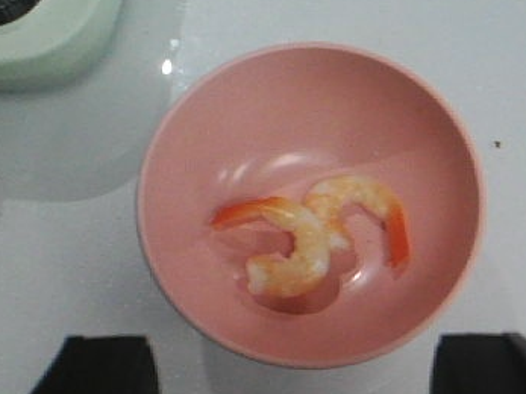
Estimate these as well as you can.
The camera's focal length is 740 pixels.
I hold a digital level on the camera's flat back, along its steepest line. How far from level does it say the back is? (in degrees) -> Around 22 deg
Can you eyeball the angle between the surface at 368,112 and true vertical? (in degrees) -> Around 28 deg
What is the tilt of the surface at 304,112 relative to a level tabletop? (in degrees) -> Around 60 deg
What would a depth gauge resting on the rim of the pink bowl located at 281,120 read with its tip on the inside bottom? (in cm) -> Around 5.0 cm
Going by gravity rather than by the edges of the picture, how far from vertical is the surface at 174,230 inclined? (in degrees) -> Around 21 deg
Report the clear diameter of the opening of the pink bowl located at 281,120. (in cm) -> Around 12.9 cm
